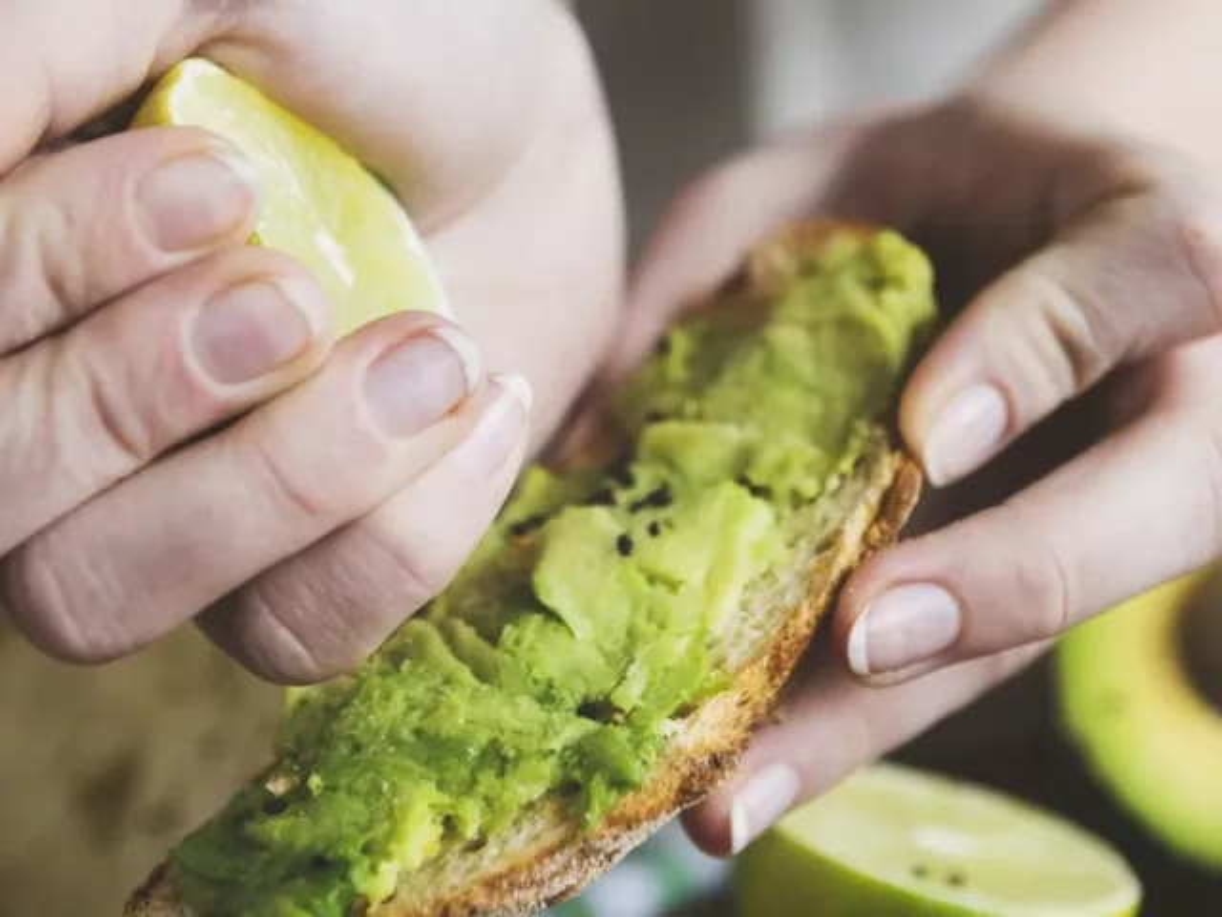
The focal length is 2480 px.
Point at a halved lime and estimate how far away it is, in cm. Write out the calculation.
Location: (308, 195)
Opposite edges: (174, 69), (445, 314)
Span in the image = sqrt((445 - 174)^2 + (314 - 69)^2) = 365 px
True span: about 4.2 cm
Depth = focal length * true span / span in the image = 2480 * 4.2 / 365 = 28.5 cm
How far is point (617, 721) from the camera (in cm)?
27.8
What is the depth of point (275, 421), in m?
0.267
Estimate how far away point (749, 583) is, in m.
0.300
